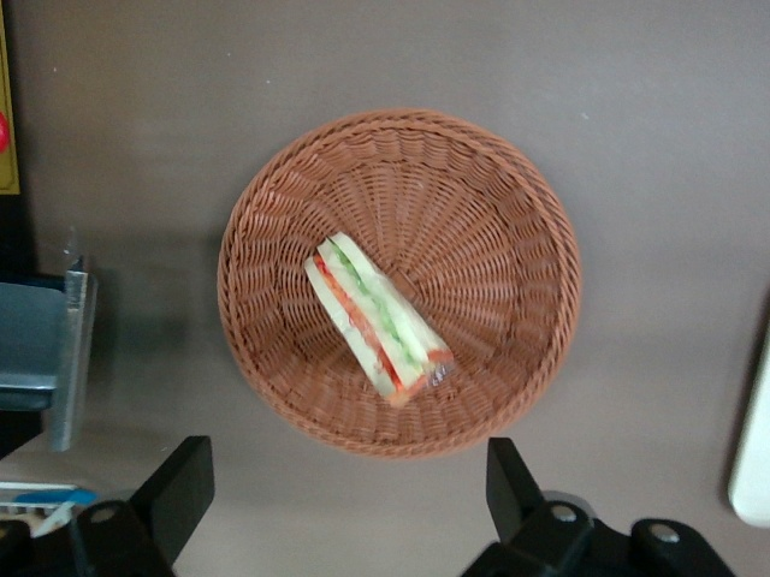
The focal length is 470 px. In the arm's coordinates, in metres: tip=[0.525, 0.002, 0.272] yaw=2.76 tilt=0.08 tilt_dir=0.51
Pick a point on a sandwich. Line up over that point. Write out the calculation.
Sandwich: at (377, 317)
Spot straight below the gripper: (382, 309)
Offset right in the image ≈ -0.004 m
Offset up in the image ≈ -0.006 m
Image right, in the arm's axes = (cos(yaw), sin(yaw)) = (cos(2.76), sin(2.76)) = (-0.928, 0.372)
Image up, in the arm's axes = (-sin(yaw), cos(yaw)) = (-0.372, -0.928)
Move = offset right · image right + offset up · image up = -0.004 · (-0.928, 0.372) + (-0.006) · (-0.372, -0.928) = (0.006, 0.004) m
Target = tip + move = (0.525, 0.002) + (0.006, 0.004) = (0.531, 0.006) m
Distance to move = √(0.006² + 0.004²) = 0.007 m
Lined up already (within 0.02 m)? 0.007 < 0.02, so yes
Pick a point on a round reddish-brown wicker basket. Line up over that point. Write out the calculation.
Round reddish-brown wicker basket: at (505, 241)
Spot straight below the gripper: (382, 309)
Offset right in the image ≈ 0.103 m
Offset up in the image ≈ 0.041 m
Image right, in the arm's axes = (cos(yaw), sin(yaw)) = (cos(2.76), sin(2.76)) = (-0.928, 0.372)
Image up, in the arm's axes = (-sin(yaw), cos(yaw)) = (-0.372, -0.928)
Move = offset right · image right + offset up · image up = 0.103 · (-0.928, 0.372) + 0.041 · (-0.372, -0.928) = (-0.111, 0.000) m
Target = tip + move = (0.525, 0.002) + (-0.111, 0.000) = (0.414, 0.002) m
Distance to move = √((-0.111)² + 0.000²) = 0.111 m
Lined up already (within 0.02 m)? 0.111 ≥ 0.02, so no
